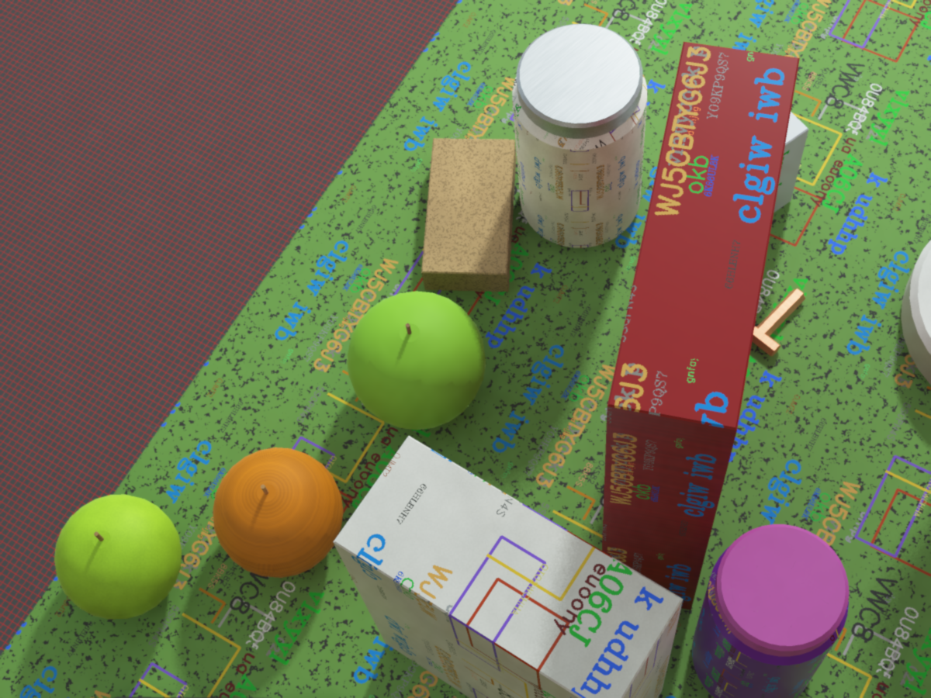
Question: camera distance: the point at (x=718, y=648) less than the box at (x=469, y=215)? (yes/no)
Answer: yes

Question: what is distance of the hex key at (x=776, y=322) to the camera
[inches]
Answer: That's 35.7in.

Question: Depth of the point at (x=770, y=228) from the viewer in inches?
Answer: Approximately 24.6in.

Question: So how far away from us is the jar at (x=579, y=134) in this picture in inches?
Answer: That's 32.6in.

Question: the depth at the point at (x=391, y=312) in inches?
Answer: About 33.7in from the camera.

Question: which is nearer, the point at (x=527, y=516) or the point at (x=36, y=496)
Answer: Pretty sure it's the point at (x=527, y=516).

